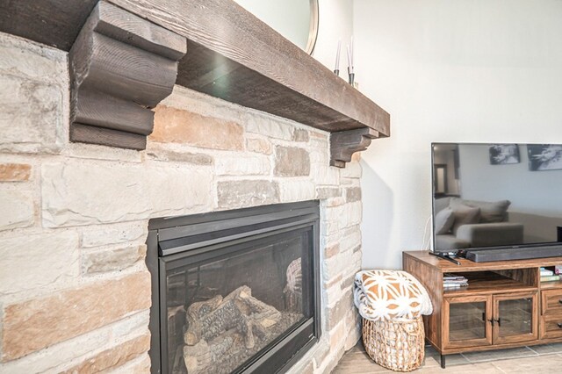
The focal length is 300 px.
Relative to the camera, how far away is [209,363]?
117 cm

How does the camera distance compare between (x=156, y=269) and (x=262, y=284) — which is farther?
(x=262, y=284)

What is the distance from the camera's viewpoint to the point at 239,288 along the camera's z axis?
1304 millimetres

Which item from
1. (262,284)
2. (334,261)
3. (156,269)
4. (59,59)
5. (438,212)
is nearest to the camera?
(59,59)

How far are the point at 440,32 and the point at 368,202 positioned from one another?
1.57 meters

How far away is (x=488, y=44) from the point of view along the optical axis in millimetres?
2611

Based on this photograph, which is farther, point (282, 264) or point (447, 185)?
point (447, 185)

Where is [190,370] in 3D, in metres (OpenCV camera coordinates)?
(-0.33, 0.66, 1.10)

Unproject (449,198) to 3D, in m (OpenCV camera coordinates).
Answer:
(1.21, 0.09, 2.17)

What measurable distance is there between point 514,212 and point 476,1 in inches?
71.4

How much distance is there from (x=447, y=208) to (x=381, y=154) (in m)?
0.65

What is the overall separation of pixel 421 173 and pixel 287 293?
5.30ft

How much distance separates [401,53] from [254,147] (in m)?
1.97

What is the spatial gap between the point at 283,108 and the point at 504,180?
1.95m

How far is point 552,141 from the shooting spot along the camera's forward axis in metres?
2.69

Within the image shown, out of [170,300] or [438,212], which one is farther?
[438,212]

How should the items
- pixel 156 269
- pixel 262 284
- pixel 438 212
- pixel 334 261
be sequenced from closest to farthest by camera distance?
pixel 156 269
pixel 262 284
pixel 334 261
pixel 438 212

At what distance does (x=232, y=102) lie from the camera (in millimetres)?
1108

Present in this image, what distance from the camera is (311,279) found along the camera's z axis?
5.67 ft

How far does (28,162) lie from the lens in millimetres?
621

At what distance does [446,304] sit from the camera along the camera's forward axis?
191cm

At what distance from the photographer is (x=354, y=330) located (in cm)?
213

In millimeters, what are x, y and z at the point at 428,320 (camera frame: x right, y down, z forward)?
(1000, 905, 2039)
